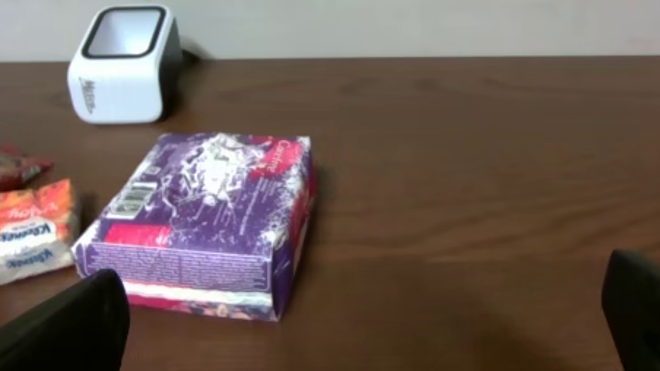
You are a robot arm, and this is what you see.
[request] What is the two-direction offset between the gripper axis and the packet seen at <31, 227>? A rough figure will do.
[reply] The sideways and vertical offset from the gripper's axis to the packet seen at <31, 227> is 208 millimeters to the left and 110 millimeters down.
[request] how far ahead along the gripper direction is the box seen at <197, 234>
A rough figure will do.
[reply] The along-axis distance from the fingertips to the box seen at <197, 234> works out to 141 millimeters.
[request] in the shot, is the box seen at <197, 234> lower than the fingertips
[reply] No.
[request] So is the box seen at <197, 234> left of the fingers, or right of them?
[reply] To reach the box seen at <197, 234>, the hand has to go left.
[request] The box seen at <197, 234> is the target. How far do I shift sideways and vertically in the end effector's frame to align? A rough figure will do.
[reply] To line the gripper up with the box seen at <197, 234> in its own frame, it should move 87 millimeters to the left and 89 millimeters down.
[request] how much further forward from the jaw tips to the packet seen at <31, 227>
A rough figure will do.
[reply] The approach depth from the fingertips to the packet seen at <31, 227> is about 175 millimeters.
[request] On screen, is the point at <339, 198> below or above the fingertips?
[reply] In the image, the point at <339, 198> is above the fingertips.
